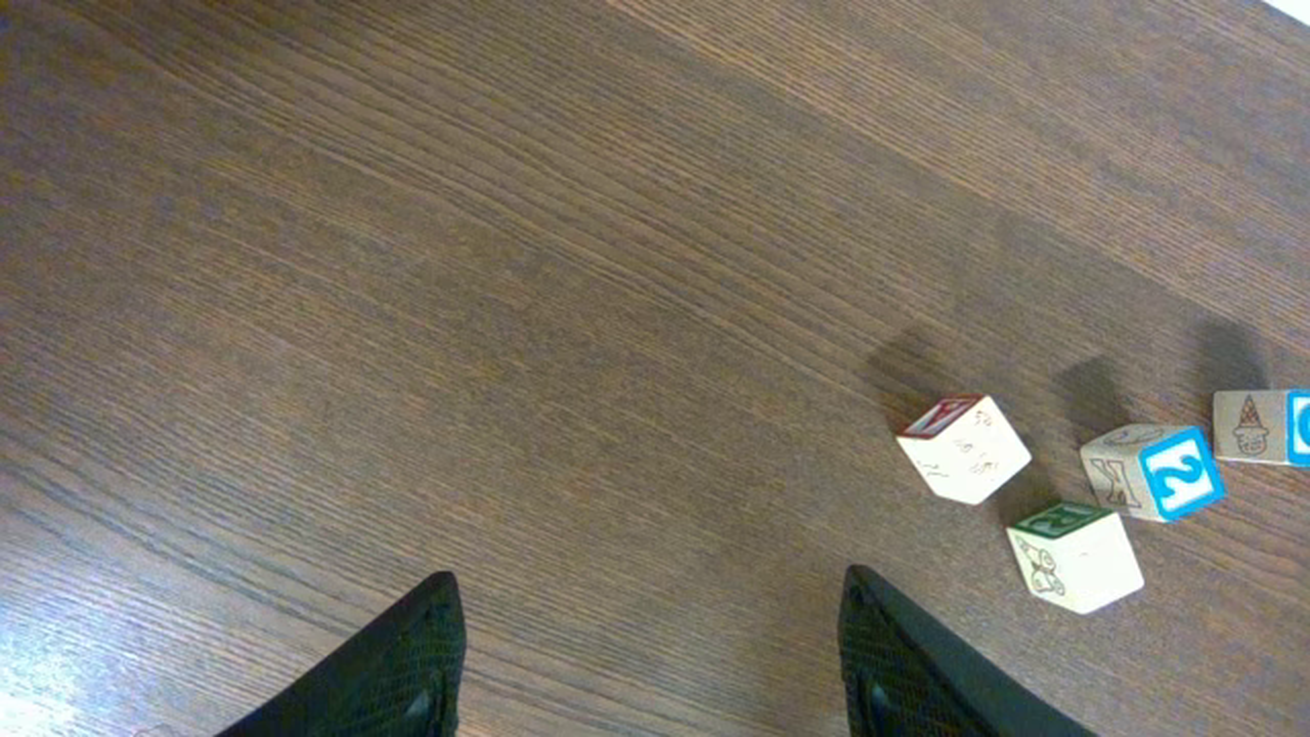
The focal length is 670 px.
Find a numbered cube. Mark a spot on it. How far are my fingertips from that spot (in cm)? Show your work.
Where the fingertips would meet: at (649, 605), depth ≈ 9.5 cm
Numbered cube: at (963, 443), depth ≈ 24.9 cm
Forward = object depth - fingertip depth = 24.9 - 9.5 = 15.4 cm
Right of the fingertips ≈ 11.6 cm
Down from the fingertips ≈ -0.6 cm
Distance = √(forward² + right² + down²) = √(15.4² + 11.6² + (-0.6)²) = 19.3 cm
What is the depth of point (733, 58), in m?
0.279
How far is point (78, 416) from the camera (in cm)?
24.2
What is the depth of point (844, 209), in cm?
28.1
